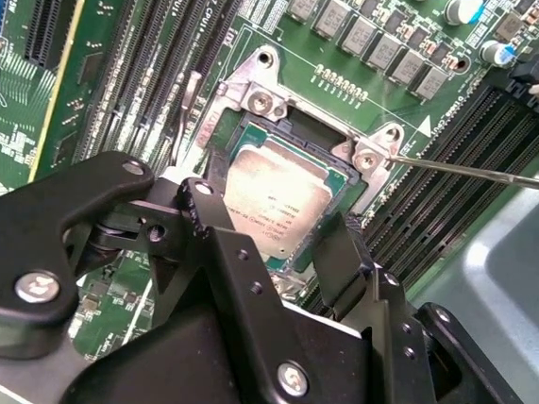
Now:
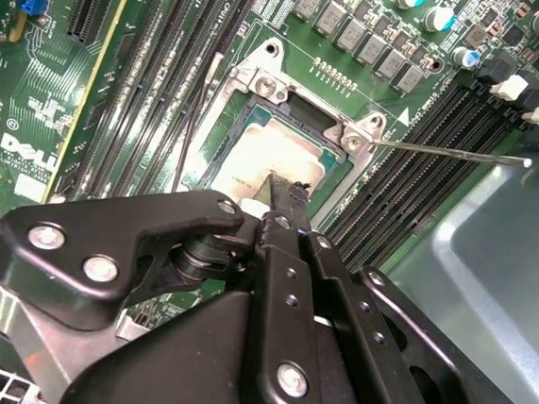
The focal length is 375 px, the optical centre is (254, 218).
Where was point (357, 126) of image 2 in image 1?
[370, 140]
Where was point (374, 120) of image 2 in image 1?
[390, 132]
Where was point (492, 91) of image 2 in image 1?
[532, 91]
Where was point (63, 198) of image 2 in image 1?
hidden
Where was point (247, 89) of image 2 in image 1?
[239, 106]
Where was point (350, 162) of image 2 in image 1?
[364, 182]
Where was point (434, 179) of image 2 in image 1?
[463, 196]
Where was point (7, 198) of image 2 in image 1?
out of view
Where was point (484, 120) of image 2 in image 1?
[522, 125]
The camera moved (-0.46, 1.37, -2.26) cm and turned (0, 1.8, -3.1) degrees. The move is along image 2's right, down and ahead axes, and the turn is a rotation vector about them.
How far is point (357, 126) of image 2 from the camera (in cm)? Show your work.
Same point in image 1: (370, 140)
Lens distortion: small
Without the rotation = (370, 140) rotated by (0, -1.8, 3.1) degrees = (361, 147)
Shift in y = 147 - 126 = 21 px
Pixels from centre = 147 - 218 = -71 px
Depth = (focal length * move down - pixels from centre * move ahead) / shift = (375 * 1.37 - (-71) * (-2.26)) / 21 = (513.75 - 160.46) / 21 = 353.29 / 21 = 16.8 cm
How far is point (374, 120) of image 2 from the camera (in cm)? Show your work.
Same point in image 1: (390, 132)
Lens distortion: small
Without the rotation = (390, 132) rotated by (0, -1.8, 3.1) degrees = (381, 140)
Shift in y = 140 - 120 = 20 px
Pixels from centre = 140 - 218 = -78 px
Depth = (focal length * move down - pixels from centre * move ahead) / shift = (375 * 1.37 - (-78) * (-2.26)) / 20 = (513.75 - 176.28) / 20 = 337.47 / 20 = 16.9 cm
